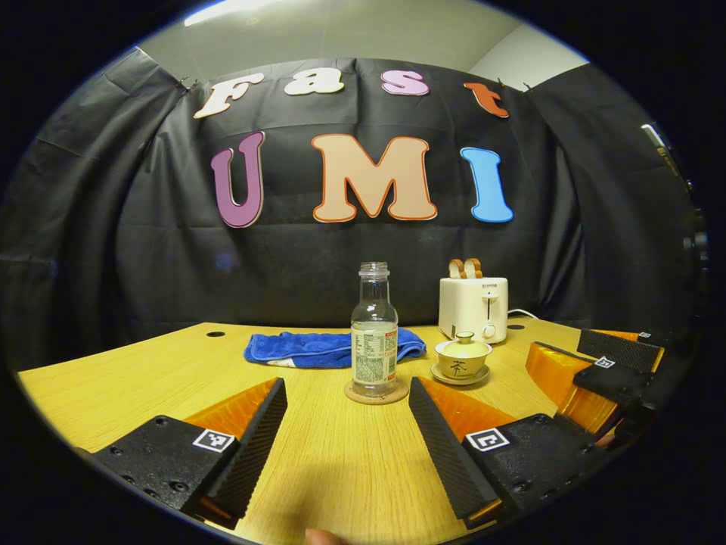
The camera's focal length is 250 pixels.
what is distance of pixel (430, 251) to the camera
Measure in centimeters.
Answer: about 73.8 centimeters
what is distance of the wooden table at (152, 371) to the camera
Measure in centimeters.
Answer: about 28.3 centimeters
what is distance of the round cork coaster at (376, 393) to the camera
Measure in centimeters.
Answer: about 29.9 centimeters
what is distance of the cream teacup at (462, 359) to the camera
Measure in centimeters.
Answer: about 30.8 centimeters
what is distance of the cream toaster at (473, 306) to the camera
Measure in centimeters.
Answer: about 52.7 centimeters
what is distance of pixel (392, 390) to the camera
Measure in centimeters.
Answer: about 31.3 centimeters
